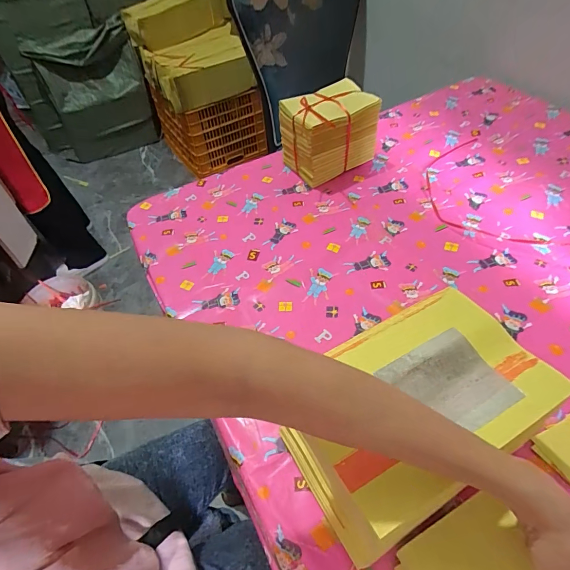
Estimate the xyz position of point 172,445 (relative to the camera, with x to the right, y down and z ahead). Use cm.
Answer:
(-19.2, 27.4, 61.2)

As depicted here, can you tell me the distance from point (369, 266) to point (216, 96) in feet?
5.151

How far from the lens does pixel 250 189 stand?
76.0 centimetres

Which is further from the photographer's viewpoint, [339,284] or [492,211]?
[492,211]

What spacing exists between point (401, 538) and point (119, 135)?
7.867 feet

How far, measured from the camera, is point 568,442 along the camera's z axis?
0.416m

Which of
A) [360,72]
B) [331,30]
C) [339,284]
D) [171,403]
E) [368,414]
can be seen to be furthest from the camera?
[360,72]

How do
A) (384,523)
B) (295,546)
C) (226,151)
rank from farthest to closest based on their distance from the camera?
(226,151) → (295,546) → (384,523)

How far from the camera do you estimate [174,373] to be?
20.2cm

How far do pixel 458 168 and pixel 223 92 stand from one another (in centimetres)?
140.6

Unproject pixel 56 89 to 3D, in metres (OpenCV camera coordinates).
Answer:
(-1.216, -1.035, 1.961)

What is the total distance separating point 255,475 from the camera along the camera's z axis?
414mm

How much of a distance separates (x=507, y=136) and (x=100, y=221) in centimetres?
177.2

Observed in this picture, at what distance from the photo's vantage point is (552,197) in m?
0.686

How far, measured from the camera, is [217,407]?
23.1 cm

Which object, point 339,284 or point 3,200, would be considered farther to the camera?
point 3,200

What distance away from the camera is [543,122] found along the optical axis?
0.827m

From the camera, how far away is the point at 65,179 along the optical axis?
6.993ft

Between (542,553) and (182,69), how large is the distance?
1.942 m

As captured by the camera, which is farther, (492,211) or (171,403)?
(492,211)

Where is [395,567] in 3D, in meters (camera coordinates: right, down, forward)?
(0.107, 0.276, 0.349)

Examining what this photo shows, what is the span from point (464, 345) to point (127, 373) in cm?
32.2

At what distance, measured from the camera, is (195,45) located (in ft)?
5.708
